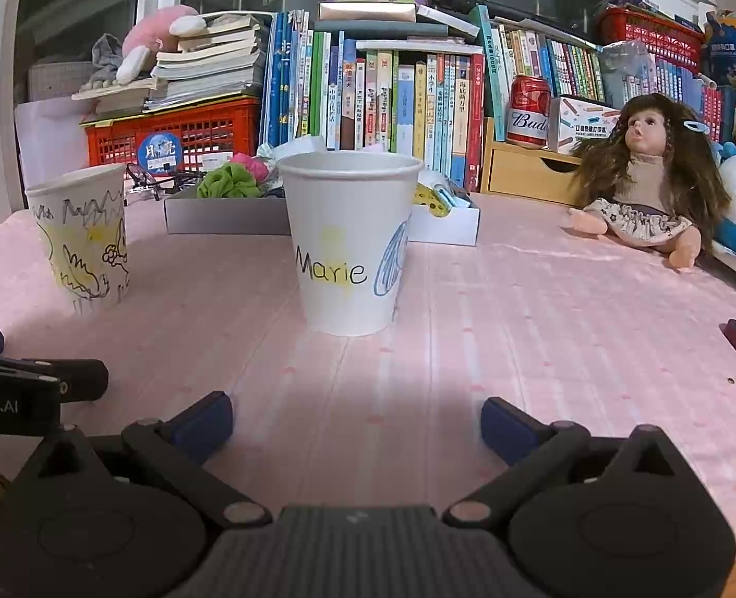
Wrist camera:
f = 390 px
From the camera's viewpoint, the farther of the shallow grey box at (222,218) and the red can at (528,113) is the red can.
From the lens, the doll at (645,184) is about 0.393 meters away.
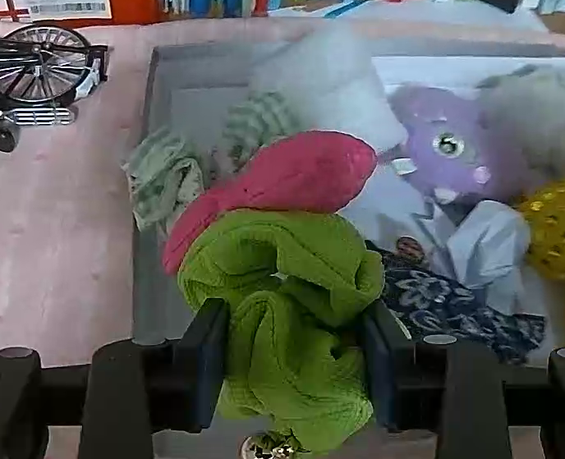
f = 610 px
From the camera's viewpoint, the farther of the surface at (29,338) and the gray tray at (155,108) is the gray tray at (155,108).
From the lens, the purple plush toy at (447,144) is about 0.295 meters away.
